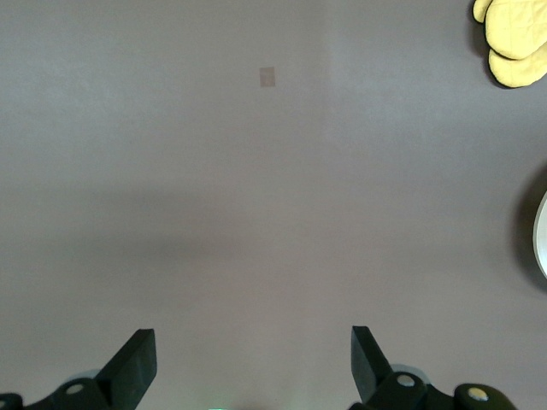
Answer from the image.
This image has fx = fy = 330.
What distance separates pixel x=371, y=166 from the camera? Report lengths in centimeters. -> 55.8
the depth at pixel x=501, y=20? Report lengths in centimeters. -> 48.4
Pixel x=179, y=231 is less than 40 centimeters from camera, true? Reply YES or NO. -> NO.
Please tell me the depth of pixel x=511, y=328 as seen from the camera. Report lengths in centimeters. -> 62.2
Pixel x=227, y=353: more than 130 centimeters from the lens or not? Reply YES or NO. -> NO.
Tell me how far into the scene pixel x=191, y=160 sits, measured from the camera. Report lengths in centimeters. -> 55.5
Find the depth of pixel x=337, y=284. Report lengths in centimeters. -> 60.3
